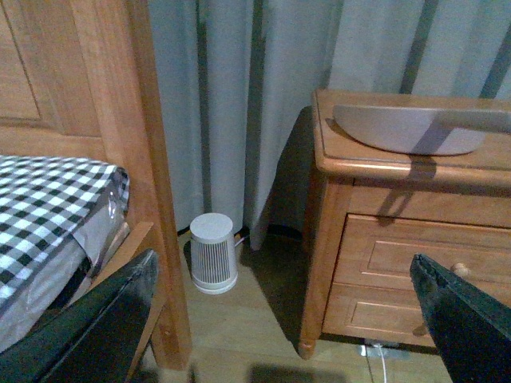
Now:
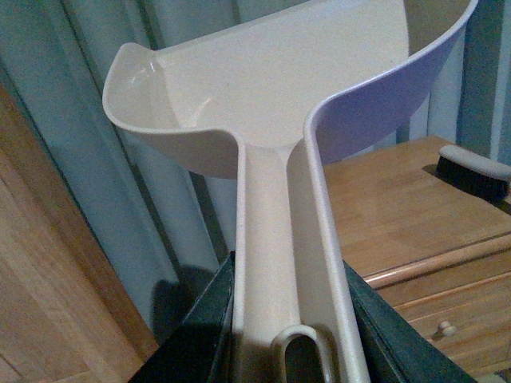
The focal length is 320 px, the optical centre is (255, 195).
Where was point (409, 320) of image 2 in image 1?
[424, 243]
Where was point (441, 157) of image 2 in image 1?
out of view
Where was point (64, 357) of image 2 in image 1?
[81, 104]
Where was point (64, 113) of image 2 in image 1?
out of view
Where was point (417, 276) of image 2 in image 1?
[457, 188]
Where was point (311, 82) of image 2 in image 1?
out of view
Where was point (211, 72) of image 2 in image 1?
out of view
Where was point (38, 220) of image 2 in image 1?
out of view
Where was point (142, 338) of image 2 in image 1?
[156, 129]
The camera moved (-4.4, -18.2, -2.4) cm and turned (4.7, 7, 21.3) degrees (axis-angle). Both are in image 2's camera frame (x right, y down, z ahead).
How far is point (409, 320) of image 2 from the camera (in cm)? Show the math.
In image 1: (424, 243)
Lens distortion: small
With the camera's turn undone = (424, 243) rotated by (-4.7, -7, -21.3) degrees = (389, 211)
Shift in y = 211 − 320 = -109 px
Pixels from centre = 211 − 195 = 16 px
Depth = (focal length × move down − pixels from centre × move ahead) / shift = (320 × (-18.2) − 16 × (-2.4)) / (-109) = (-5824 − (-38.4)) / (-109) = -5785.6 / (-109) = 53.1 cm
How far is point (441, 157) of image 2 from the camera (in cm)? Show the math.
In image 1: out of view, so can't triangulate
Depth ≈ 60.5 cm
